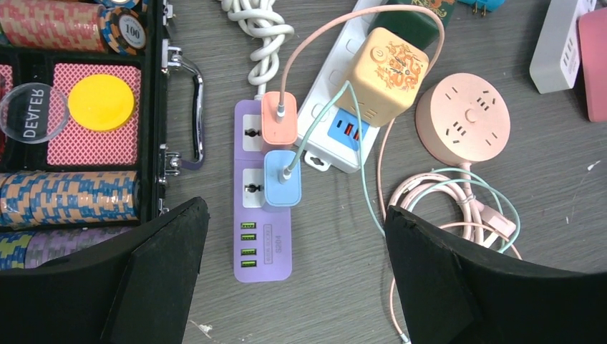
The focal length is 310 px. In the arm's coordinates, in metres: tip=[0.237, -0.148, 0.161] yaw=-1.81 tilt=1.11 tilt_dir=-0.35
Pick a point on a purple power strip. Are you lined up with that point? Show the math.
Purple power strip: pixel (262, 227)
Where the gripper would land, going straight down: (269, 225)
Offset right in the picture ≈ -0.006 m
Offset up in the picture ≈ -0.002 m
Picture right, in the arm's axes = (cos(yaw), sin(yaw)) = (cos(-1.81), sin(-1.81)) = (-0.237, -0.972)
Picture up, in the arm's axes = (-sin(yaw), cos(yaw)) = (0.972, -0.237)
Move = offset right × picture right + offset up × picture up = -0.006 × (-0.237, -0.972) + (-0.002) × (0.972, -0.237) = (-0.001, 0.006) m
New position = tip + move = (0.237, -0.148) + (-0.001, 0.006) = (0.236, -0.142) m
Length of the move = √((-0.001)² + 0.006²) = 0.006 m
Lined up (within 0.02 m)? 0.006 < 0.02, so yes
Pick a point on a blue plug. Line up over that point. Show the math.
Blue plug: pixel (281, 190)
Where the gripper would land, going straight down: (269, 225)
Offset right in the picture ≈ 0.004 m
Offset up in the picture ≈ 0.023 m
Picture right, in the arm's axes = (cos(yaw), sin(yaw)) = (cos(-1.81), sin(-1.81)) = (-0.237, -0.972)
Picture up, in the arm's axes = (-sin(yaw), cos(yaw)) = (0.972, -0.237)
Move = offset right × picture right + offset up × picture up = 0.004 × (-0.237, -0.972) + 0.023 × (0.972, -0.237) = (0.021, -0.009) m
New position = tip + move = (0.237, -0.148) + (0.021, -0.009) = (0.258, -0.157) m
Length of the move = √(0.021² + (-0.009)²) = 0.023 m
Lined up already (within 0.02 m)? 0.023 ≥ 0.02, so no
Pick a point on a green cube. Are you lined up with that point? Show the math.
Green cube: pixel (411, 25)
Where the gripper would land, going straight down: (269, 225)
Offset right in the picture ≈ 0.119 m
Offset up in the picture ≈ 0.175 m
Picture right, in the arm's axes = (cos(yaw), sin(yaw)) = (cos(-1.81), sin(-1.81)) = (-0.237, -0.972)
Picture up, in the arm's axes = (-sin(yaw), cos(yaw)) = (0.972, -0.237)
Move = offset right × picture right + offset up × picture up = 0.119 × (-0.237, -0.972) + 0.175 × (0.972, -0.237) = (0.142, -0.157) m
New position = tip + move = (0.237, -0.148) + (0.142, -0.157) = (0.379, -0.305) m
Length of the move = √(0.142² + (-0.157)²) = 0.212 m
Lined up (within 0.02 m)? 0.212 ≥ 0.02, so no
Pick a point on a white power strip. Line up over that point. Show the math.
White power strip: pixel (555, 61)
Where the gripper would land, going straight down: (269, 225)
Offset right in the picture ≈ 0.326 m
Offset up in the picture ≈ 0.189 m
Picture right, in the arm's axes = (cos(yaw), sin(yaw)) = (cos(-1.81), sin(-1.81)) = (-0.237, -0.972)
Picture up, in the arm's axes = (-sin(yaw), cos(yaw)) = (0.972, -0.237)
Move = offset right × picture right + offset up × picture up = 0.326 × (-0.237, -0.972) + 0.189 × (0.972, -0.237) = (0.106, -0.362) m
New position = tip + move = (0.237, -0.148) + (0.106, -0.362) = (0.343, -0.510) m
Length of the move = √(0.106² + (-0.362)²) = 0.377 m
Lined up already (within 0.02 m)? 0.377 ≥ 0.02, so no
